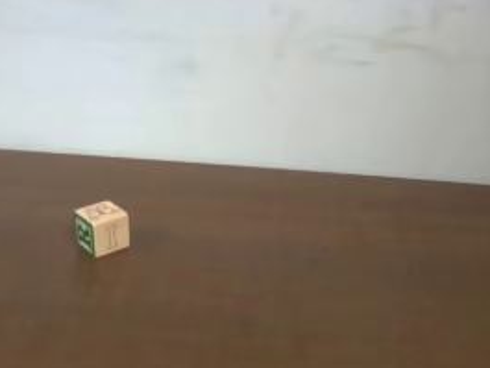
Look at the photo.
Input: Would the horizontal pixel coordinate of the centre be larger than that of the pale wooden block at (100,219)?
Output: yes
Input: Would someone who claims the pale wooden block at (100,219) lies left of the image centre be mistaken?
Output: no
